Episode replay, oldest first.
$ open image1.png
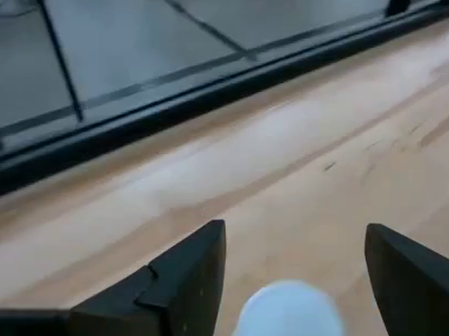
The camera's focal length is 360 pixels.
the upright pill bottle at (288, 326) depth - 0.121 m
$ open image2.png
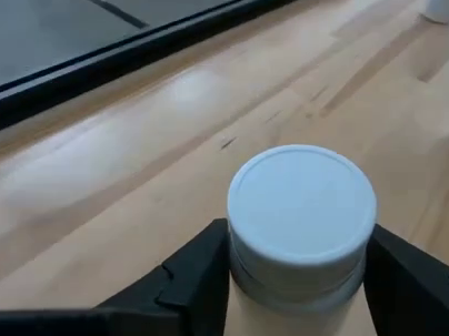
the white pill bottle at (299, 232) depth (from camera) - 0.080 m
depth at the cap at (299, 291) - 0.083 m
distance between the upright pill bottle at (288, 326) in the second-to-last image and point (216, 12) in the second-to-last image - 2.787 m
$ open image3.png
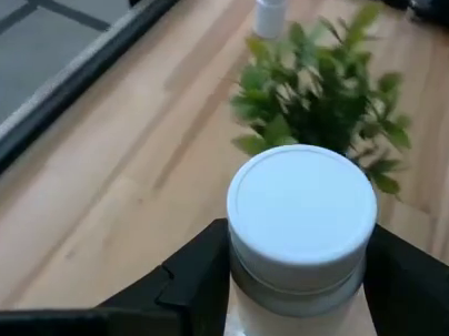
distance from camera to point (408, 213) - 0.346 m
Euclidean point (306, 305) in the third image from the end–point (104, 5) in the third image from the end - 2.947 m
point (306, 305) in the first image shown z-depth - 0.125 m
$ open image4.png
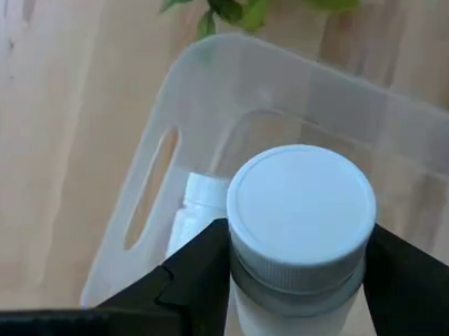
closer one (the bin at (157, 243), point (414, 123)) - point (414, 123)
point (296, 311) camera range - 0.087 m
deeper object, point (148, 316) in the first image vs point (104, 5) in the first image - point (104, 5) in the first image
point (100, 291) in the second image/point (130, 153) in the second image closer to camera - point (100, 291) in the second image
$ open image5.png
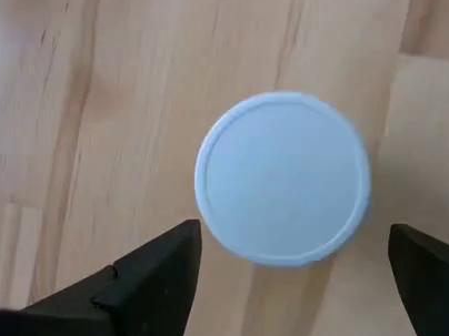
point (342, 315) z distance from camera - 0.135 m
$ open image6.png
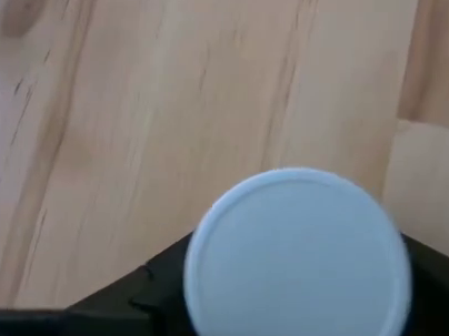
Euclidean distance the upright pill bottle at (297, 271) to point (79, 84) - 0.123 m
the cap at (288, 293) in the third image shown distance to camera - 0.084 m
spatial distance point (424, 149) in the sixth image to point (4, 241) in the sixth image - 0.160 m
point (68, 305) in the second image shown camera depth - 0.170 m
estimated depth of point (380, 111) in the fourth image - 0.195 m
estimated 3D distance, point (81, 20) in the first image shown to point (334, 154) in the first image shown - 2.629 m
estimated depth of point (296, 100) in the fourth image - 0.205 m
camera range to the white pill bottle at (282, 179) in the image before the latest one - 0.079 m
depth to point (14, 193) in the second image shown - 0.213 m
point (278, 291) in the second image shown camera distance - 0.085 m
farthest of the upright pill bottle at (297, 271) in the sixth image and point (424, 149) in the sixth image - point (424, 149) in the sixth image
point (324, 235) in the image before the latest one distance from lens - 0.077 m
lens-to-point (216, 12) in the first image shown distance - 2.647 m
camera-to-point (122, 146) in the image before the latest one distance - 0.157 m
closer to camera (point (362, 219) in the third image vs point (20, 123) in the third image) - point (362, 219) in the third image
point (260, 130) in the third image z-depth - 0.264 m
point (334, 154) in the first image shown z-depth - 0.284 m
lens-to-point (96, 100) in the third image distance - 0.425 m
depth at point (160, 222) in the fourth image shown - 0.221 m
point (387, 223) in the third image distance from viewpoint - 0.340 m
